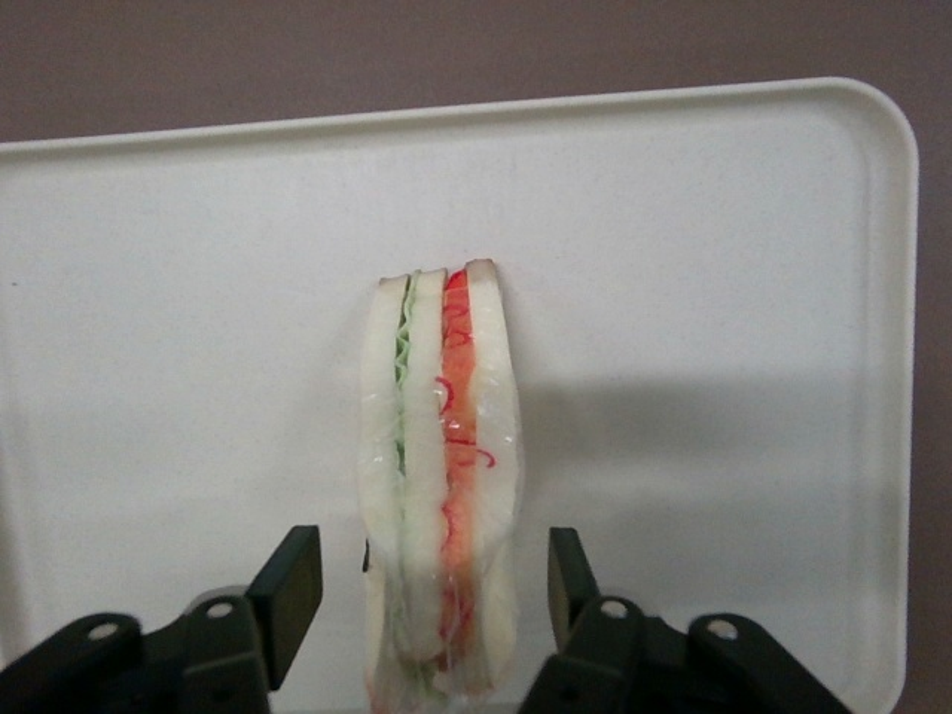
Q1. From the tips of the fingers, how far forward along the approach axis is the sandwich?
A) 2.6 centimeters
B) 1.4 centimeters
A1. B)

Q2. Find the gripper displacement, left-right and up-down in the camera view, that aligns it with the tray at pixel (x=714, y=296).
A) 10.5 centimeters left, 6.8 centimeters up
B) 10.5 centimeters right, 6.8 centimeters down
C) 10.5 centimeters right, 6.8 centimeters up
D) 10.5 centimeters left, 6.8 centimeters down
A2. C)

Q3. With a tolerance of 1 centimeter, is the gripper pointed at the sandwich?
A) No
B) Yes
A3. A)

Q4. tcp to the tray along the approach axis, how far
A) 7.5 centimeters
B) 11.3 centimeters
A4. A)

